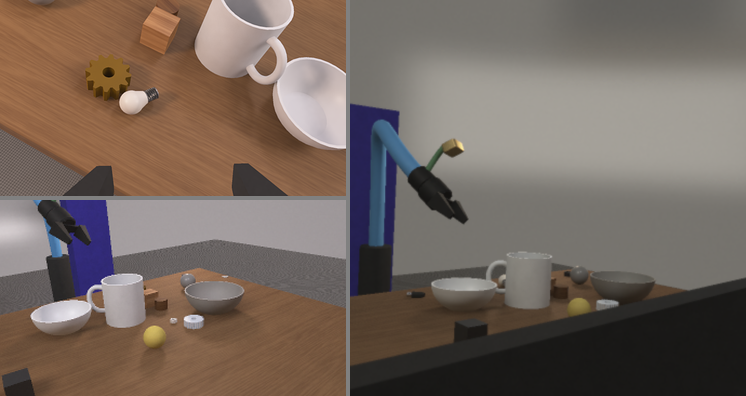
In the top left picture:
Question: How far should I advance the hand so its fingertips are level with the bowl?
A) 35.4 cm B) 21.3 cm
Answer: B

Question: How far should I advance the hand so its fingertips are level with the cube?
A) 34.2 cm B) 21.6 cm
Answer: B

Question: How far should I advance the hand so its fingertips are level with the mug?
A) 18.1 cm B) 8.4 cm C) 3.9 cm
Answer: A

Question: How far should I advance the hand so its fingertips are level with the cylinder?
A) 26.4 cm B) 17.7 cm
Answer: A

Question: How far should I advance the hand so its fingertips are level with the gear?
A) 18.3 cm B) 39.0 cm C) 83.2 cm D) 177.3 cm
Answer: A

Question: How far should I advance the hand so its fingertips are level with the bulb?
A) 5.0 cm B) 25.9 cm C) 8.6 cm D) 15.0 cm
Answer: D

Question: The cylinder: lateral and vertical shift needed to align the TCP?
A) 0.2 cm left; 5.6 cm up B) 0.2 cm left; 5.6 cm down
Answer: A

